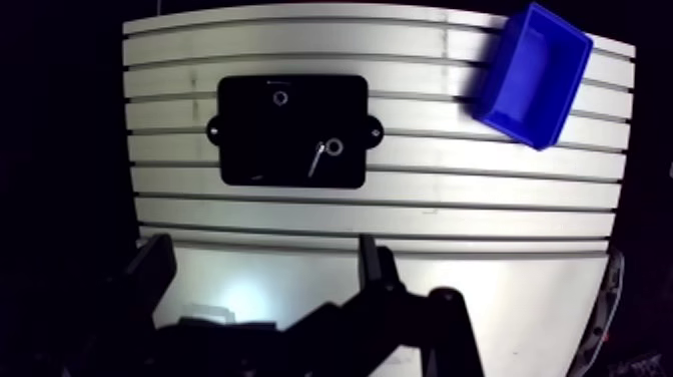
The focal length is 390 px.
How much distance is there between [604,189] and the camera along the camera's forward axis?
0.51 metres

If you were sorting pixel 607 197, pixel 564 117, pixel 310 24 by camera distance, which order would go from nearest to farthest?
pixel 564 117
pixel 310 24
pixel 607 197

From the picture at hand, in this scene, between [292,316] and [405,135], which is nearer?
[405,135]

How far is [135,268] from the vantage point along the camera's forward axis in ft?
0.43

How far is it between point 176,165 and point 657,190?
200.3 centimetres

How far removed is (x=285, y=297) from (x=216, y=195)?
18.9 centimetres

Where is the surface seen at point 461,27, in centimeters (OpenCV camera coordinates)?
(17.4, -23.2, 46.2)

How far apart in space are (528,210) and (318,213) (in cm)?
31.6

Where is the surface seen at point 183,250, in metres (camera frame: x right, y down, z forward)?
(-0.233, 0.080, 0.567)

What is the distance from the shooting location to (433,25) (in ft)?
1.52

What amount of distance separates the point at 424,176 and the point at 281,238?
0.736 ft

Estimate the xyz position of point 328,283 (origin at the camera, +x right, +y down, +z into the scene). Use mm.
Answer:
(-5, 126, 567)

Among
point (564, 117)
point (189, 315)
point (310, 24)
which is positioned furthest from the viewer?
point (189, 315)

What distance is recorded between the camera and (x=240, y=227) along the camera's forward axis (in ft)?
1.84

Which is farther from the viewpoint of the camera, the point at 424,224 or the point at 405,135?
the point at 424,224

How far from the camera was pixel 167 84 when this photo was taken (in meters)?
0.50

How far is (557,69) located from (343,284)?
44.4cm

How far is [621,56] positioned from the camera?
1.463ft

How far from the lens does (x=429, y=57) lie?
1.561 feet

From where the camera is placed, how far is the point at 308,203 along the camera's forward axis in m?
0.55

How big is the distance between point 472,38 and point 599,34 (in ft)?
4.22

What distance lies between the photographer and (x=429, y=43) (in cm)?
46.7
